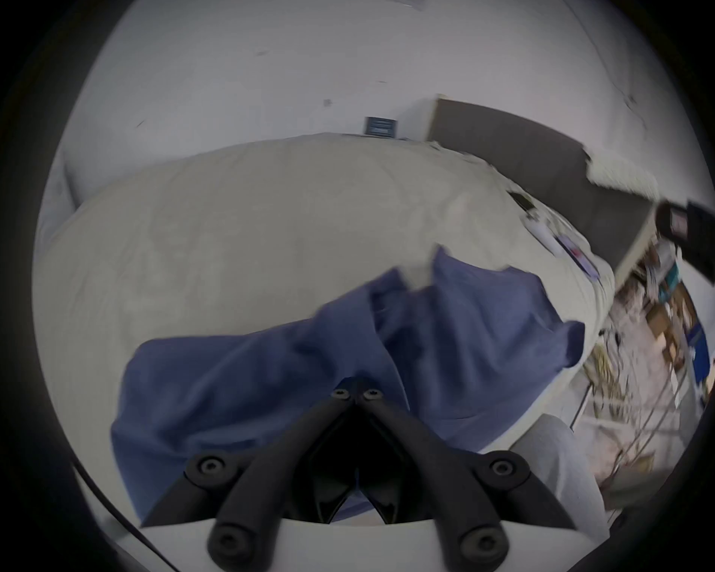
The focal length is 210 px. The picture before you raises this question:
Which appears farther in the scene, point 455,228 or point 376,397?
point 455,228

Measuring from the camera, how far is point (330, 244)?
237mm

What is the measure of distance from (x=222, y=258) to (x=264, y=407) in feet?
0.527

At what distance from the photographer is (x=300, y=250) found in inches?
8.83

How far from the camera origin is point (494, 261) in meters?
0.266

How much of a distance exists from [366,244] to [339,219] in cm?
6.1

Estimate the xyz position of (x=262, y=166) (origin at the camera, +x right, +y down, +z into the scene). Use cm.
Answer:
(-21.8, -27.3, 40.7)

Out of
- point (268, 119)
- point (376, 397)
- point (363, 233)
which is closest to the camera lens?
point (376, 397)

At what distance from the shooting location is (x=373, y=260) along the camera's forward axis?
9.00 inches

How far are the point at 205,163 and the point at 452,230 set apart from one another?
0.670 metres

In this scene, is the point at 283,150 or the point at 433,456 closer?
the point at 433,456

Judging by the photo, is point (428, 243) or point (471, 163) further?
point (471, 163)

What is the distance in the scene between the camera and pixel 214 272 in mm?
187

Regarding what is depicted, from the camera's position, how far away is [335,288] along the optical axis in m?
0.196

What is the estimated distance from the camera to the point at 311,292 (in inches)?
7.43

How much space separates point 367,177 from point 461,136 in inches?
29.36

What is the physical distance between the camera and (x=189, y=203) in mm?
276

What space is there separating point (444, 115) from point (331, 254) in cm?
113.3

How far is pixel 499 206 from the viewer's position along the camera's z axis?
0.420 meters

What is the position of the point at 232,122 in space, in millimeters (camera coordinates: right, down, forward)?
(-596, -780, 699)

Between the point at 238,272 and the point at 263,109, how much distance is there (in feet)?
3.387

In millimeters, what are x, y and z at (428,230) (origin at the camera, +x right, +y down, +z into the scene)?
(102, -80, 288)

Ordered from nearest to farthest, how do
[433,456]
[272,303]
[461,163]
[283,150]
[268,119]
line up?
1. [433,456]
2. [272,303]
3. [283,150]
4. [461,163]
5. [268,119]
